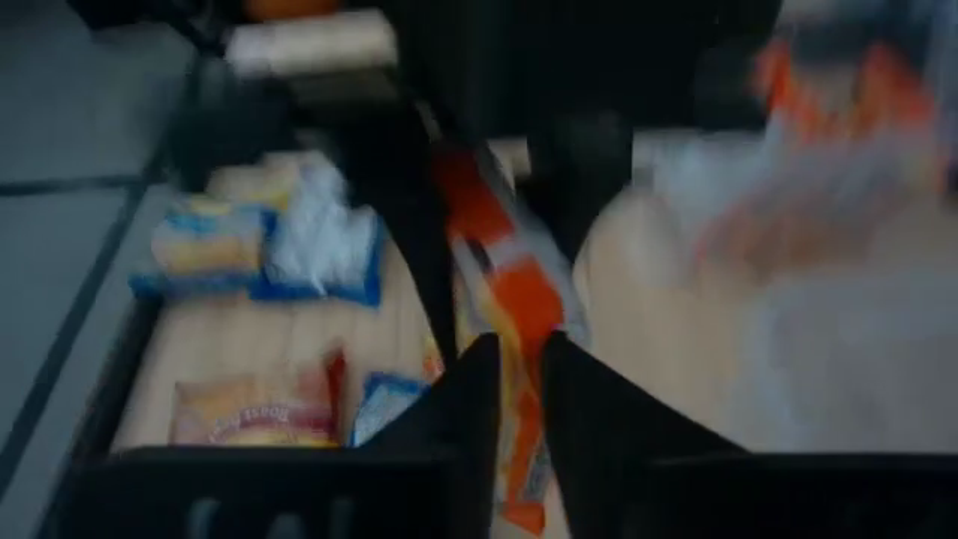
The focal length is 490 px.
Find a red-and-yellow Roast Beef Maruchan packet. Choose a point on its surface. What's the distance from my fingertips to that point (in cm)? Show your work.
Where the fingertips would meet: at (527, 358), depth ≈ 11.0 cm
Red-and-yellow Roast Beef Maruchan packet: at (274, 409), depth ≈ 34.2 cm
Ahead = object depth - fingertip depth = 34.2 - 11.0 = 23.2 cm
Right of the fingertips ≈ -15.7 cm
Down from the fingertips ≈ 7.7 cm
Straight-line distance = sqrt(ahead^2 + right^2 + down^2) = sqrt(23.2^2 + (-15.7)^2 + 7.7^2) = 29.1 cm
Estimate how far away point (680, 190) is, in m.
0.428
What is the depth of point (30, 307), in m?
1.570
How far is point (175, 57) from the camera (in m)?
2.228
